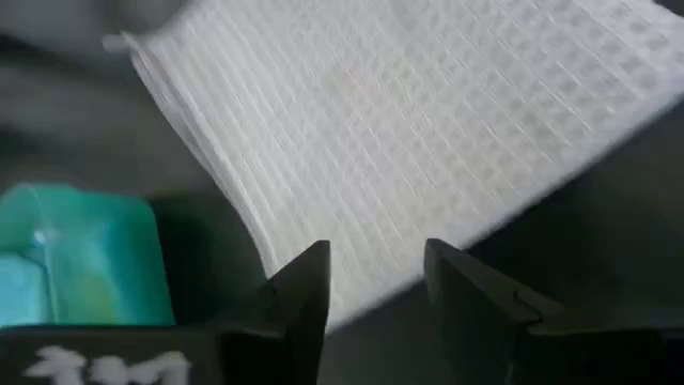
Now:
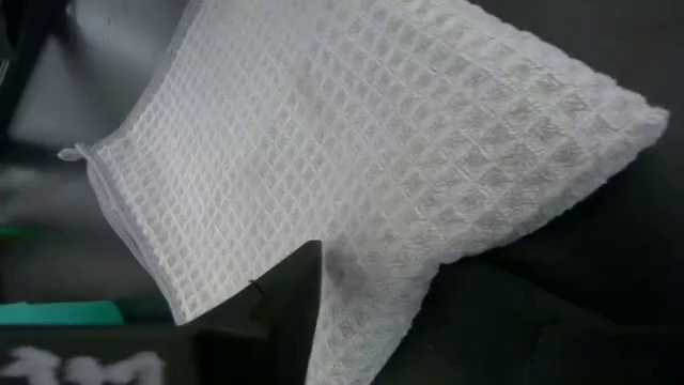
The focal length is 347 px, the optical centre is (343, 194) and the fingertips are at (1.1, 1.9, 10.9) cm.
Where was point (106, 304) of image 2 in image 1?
[142, 206]
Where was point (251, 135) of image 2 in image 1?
[334, 46]
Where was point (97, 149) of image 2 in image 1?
[147, 40]
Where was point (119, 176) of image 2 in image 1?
[174, 72]
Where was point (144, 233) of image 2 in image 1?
[203, 130]
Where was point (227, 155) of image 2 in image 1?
[301, 62]
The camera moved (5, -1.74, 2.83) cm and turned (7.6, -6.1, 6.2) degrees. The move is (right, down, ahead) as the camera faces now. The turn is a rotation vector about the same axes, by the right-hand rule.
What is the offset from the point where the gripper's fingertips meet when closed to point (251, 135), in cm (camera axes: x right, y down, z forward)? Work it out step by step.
In image 1: (334, 46)
Lens distortion: small
Corrected for the turn = (334, 46) rotated by (-7.6, 6.1, -6.2) degrees = (358, 97)
Shift in x = 358 − 251 = 107 px
Pixels from centre = 358 − 343 = 15 px
Depth = (focal length × move right − pixels from centre × move ahead) / shift = (347 × 5 − 15 × 2.83) / 107 = (1735 − 42.45) / 107 = 1692.55 / 107 = 15.8 cm
Right of the camera = (x − centre x) × depth / focal length = (251 − 343) × 15.8 / 347 = -4.2 cm
Down from the camera = (y − centre y) × depth / focal length = (135 − 194) × 15.8 / 347 = -2.7 cm
From the fingertips = (right, down, depth) − fingertips = (-4.2, -2.7, 15.8) − (1.1, 1.9, 10.9) = (-5.3, -4.6, 4.9) cm
Between the fingers? no
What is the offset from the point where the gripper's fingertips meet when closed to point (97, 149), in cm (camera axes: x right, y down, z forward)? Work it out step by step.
In image 1: (147, 40)
Lens distortion: small
Corrected for the turn = (147, 40) rotated by (-7.6, 6.1, -6.2) degrees = (189, 116)
Shift in x = 189 − 97 = 92 px
Pixels from centre = 189 − 343 = -154 px
Depth = (focal length × move right − pixels from centre × move ahead) / shift = (347 × 5 − (-154) × 2.83) / 92 = (1735 − (-435.82)) / 92 = 2170.82 / 92 = 23.6 cm
Right of the camera ≈ -16.9 cm
Down from the camera ≈ -3.1 cm
From the fingertips = (right, down, depth) − fingertips = (-16.9, -3.1, 23.6) − (1.1, 1.9, 10.9) = (-18.0, -5.0, 12.7) cm
Between the fingers? no
